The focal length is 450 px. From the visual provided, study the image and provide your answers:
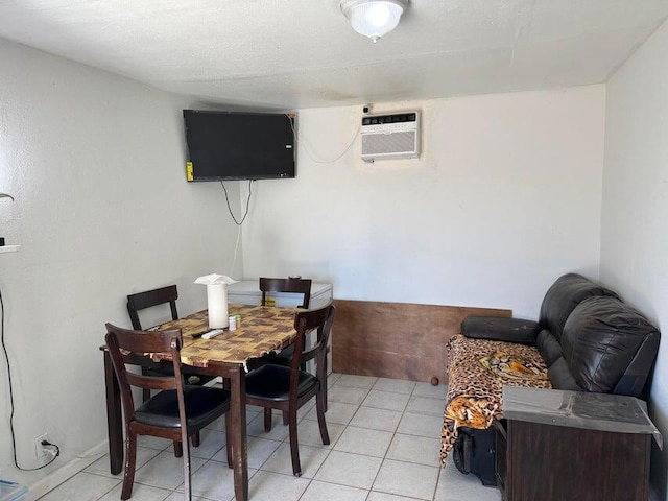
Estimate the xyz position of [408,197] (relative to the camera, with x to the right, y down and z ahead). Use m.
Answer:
(0.62, -0.44, 3.69)

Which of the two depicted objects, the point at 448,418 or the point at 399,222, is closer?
the point at 448,418

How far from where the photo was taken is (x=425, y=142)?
3602mm

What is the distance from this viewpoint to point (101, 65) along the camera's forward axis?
259cm

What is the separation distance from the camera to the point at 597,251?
3262 mm

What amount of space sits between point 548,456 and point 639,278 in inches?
44.6

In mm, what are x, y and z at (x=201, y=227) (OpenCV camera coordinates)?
(-1074, -191, 3621)

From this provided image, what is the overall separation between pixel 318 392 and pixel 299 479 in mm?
471

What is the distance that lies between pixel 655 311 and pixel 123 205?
299 cm

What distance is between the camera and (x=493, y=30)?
2.17m

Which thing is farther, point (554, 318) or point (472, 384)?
point (554, 318)

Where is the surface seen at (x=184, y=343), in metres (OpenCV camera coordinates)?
(-0.80, 0.50, 2.37)

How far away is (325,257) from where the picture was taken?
3.99 meters

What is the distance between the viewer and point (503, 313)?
3508mm

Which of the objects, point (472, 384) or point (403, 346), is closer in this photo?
point (472, 384)

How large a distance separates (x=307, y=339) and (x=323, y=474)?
1.09 m

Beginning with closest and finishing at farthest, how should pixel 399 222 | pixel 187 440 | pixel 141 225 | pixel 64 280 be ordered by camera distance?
1. pixel 187 440
2. pixel 64 280
3. pixel 141 225
4. pixel 399 222

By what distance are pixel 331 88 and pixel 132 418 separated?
96.3 inches

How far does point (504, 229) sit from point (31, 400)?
3.24 m

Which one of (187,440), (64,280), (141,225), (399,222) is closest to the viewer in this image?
(187,440)

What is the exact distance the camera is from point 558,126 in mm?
3281

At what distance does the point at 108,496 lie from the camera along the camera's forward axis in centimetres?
227

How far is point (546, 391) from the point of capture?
80.0 inches
